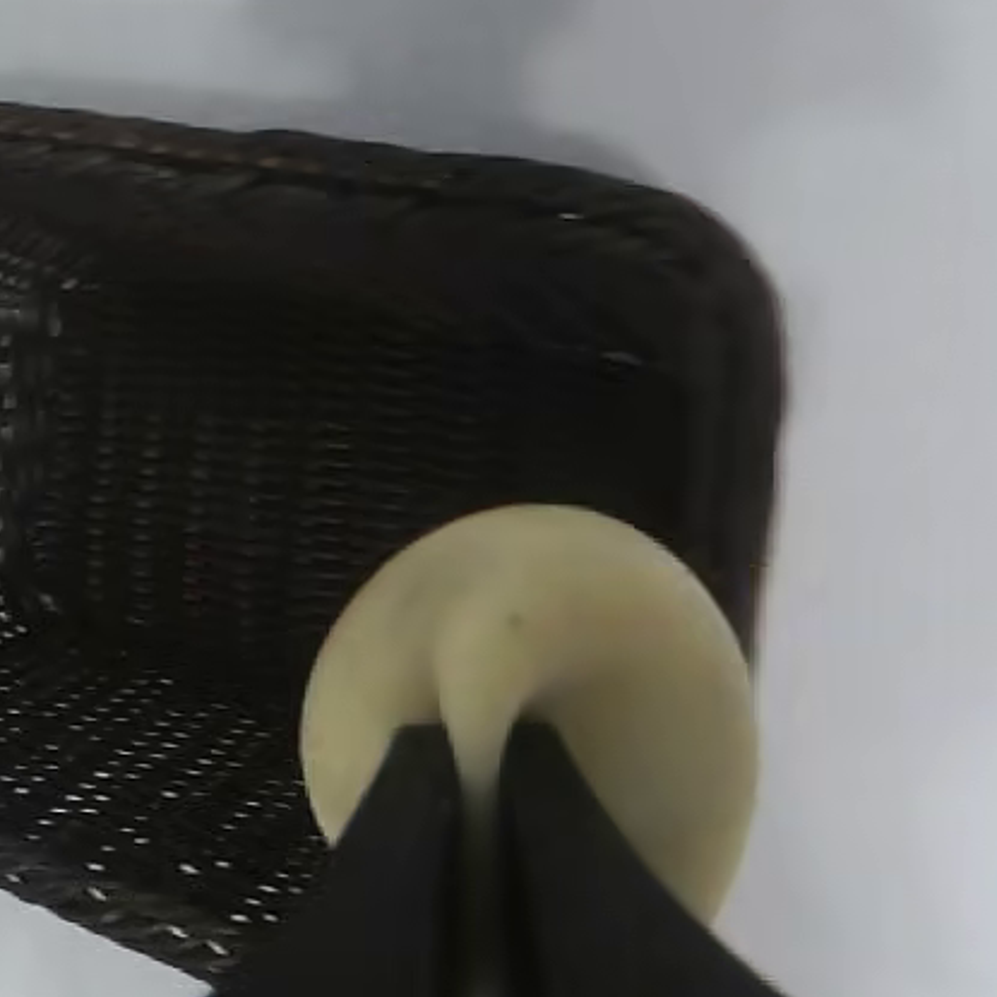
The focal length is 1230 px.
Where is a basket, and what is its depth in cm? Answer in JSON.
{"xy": [97, 397], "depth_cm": 42.0}
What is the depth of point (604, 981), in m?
0.07
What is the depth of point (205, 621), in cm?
40.1
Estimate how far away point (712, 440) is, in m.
0.23
